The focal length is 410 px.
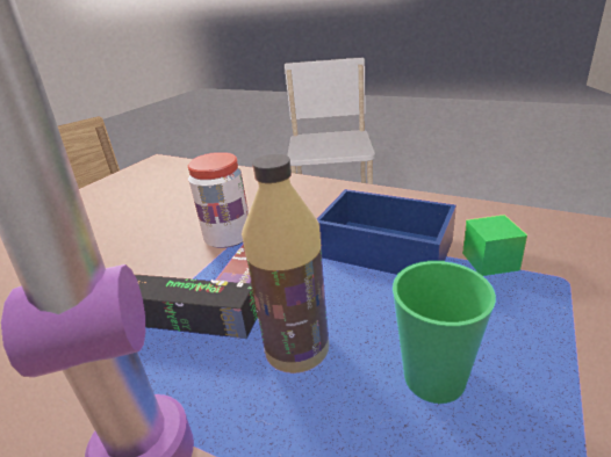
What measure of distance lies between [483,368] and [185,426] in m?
0.266

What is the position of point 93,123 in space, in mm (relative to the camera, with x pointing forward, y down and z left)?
(1414, -358, 716)

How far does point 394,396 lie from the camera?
0.365 metres

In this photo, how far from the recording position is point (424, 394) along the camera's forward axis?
353 millimetres

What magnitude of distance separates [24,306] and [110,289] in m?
0.045

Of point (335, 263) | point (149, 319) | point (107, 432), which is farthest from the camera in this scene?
point (335, 263)

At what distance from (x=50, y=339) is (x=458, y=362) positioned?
0.910 feet

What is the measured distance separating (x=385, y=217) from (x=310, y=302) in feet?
0.889

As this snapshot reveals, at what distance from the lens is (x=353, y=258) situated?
1.747ft

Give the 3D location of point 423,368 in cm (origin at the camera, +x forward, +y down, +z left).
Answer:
(33.2, 11.4, -9.7)

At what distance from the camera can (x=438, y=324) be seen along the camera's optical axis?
294 mm

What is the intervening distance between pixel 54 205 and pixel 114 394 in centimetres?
13.1

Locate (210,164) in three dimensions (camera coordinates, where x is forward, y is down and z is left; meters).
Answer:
(0.558, -0.088, 0.127)

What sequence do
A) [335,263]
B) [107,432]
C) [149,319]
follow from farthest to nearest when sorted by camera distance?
[335,263] > [149,319] > [107,432]

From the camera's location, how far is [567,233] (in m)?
0.554

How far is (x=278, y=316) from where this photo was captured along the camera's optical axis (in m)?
0.363

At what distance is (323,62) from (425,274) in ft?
6.506

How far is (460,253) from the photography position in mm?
539

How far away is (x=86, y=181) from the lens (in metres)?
1.461

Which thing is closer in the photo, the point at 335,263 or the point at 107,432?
the point at 107,432

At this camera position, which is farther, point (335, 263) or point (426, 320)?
point (335, 263)

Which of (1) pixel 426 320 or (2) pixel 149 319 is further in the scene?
(2) pixel 149 319

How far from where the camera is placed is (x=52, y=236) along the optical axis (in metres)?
0.224
